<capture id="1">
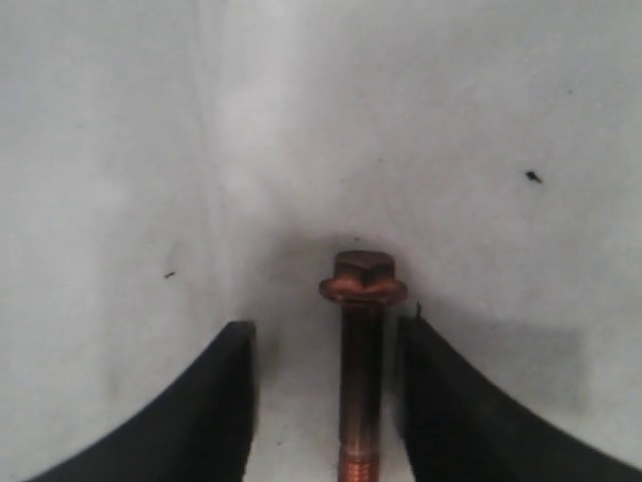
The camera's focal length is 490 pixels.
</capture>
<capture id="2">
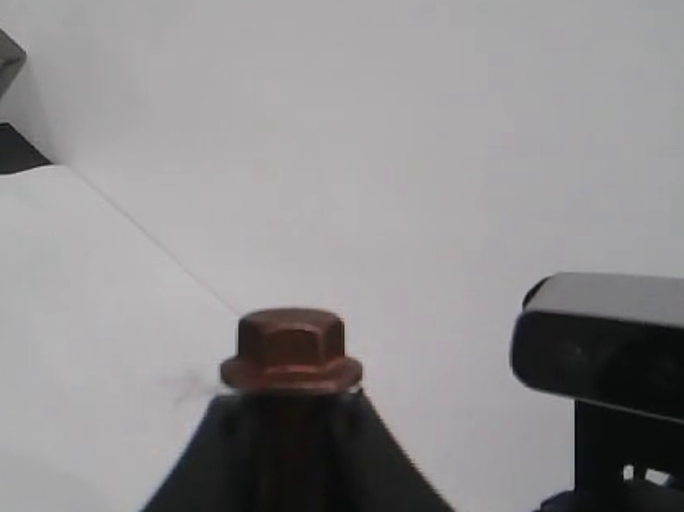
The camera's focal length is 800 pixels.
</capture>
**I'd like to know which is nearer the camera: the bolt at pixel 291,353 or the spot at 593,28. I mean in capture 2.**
The bolt at pixel 291,353.

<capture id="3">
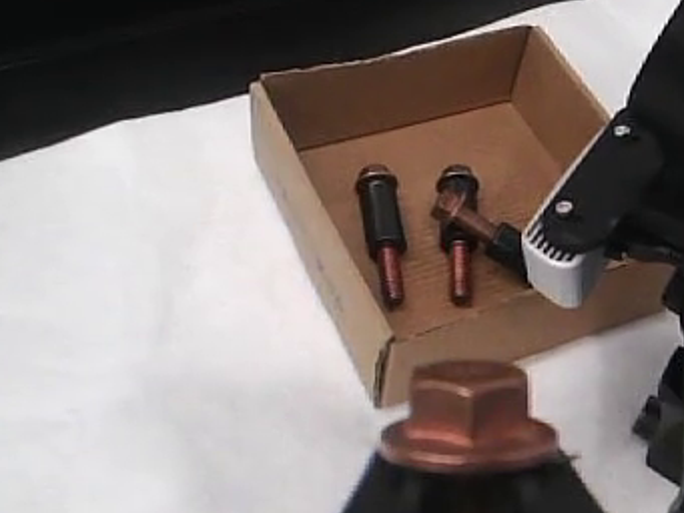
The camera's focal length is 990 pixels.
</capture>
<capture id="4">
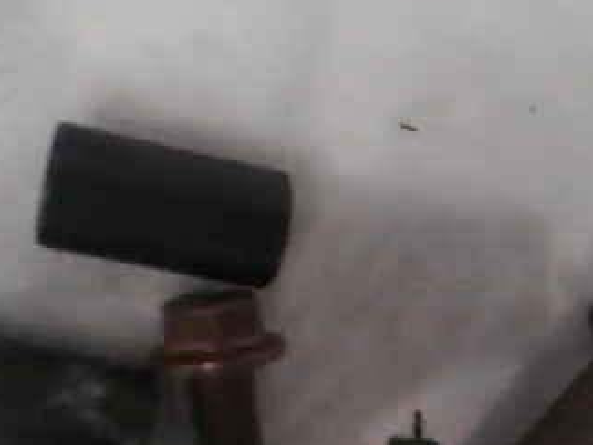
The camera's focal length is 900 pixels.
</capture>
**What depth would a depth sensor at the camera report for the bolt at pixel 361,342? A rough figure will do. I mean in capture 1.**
Approx. 109 millimetres.

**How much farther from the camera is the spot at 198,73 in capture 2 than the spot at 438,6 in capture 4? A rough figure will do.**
541 millimetres.

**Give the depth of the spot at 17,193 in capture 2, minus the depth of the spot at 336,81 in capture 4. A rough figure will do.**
501 millimetres.

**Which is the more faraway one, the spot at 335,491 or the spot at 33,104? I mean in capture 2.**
The spot at 33,104.

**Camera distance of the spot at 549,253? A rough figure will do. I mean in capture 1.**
Approx. 110 millimetres.

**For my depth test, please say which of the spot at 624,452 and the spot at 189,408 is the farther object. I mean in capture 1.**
The spot at 624,452.

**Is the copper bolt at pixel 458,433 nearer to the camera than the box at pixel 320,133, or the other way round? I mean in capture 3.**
The copper bolt.

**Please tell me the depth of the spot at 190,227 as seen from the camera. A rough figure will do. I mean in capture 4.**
Approx. 114 millimetres.

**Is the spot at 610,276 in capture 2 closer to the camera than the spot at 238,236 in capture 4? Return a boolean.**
False

